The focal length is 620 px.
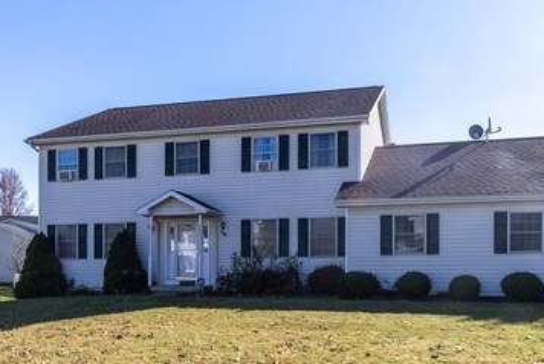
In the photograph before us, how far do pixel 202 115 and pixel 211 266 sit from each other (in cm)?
550

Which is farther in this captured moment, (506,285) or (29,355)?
(506,285)

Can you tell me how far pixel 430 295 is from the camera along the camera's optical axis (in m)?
17.6

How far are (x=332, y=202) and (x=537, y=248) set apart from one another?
6.20 m

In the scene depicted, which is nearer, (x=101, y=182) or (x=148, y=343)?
(x=148, y=343)

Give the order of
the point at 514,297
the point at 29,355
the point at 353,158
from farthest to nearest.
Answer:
the point at 353,158 > the point at 514,297 > the point at 29,355

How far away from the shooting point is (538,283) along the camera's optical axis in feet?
53.1

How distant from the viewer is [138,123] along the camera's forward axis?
23203 millimetres

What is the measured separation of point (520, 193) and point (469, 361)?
10.2m

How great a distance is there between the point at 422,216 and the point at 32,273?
1295cm

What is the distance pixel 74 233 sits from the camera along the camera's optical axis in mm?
22746

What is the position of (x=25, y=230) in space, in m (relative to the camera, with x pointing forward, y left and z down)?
(38.40, 14.90, 2.96)

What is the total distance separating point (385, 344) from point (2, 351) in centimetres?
589

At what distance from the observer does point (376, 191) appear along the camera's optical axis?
1873 cm

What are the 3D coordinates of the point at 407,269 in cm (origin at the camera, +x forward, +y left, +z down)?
(1816, -402, 261)

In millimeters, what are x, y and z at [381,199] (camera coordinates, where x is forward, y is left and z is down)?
(18164, -3218, 524)

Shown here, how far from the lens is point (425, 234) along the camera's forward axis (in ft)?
59.8

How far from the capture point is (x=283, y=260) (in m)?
19.6

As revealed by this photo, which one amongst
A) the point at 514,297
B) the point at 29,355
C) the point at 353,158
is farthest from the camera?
the point at 353,158

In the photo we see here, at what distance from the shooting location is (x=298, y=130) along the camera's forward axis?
2031cm

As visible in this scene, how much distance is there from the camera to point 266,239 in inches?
798

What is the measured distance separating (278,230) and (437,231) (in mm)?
5117

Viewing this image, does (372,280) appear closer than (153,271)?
Yes
